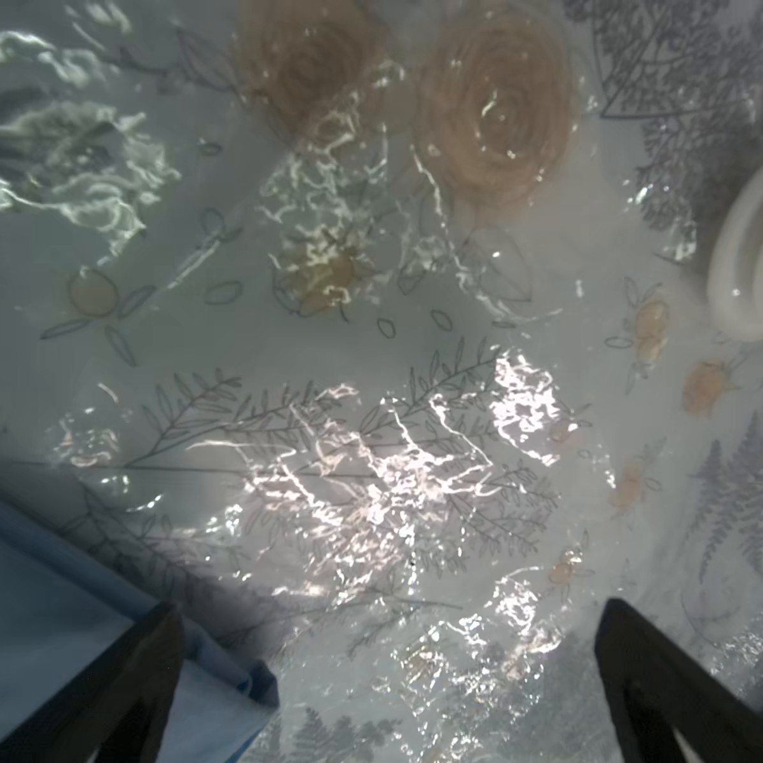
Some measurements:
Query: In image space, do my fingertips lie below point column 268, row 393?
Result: yes
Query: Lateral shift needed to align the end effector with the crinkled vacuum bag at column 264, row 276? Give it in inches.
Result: 1.1 inches to the left
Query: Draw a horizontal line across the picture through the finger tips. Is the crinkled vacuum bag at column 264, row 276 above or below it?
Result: above
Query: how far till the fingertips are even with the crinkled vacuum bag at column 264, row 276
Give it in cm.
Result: 3.5 centimeters
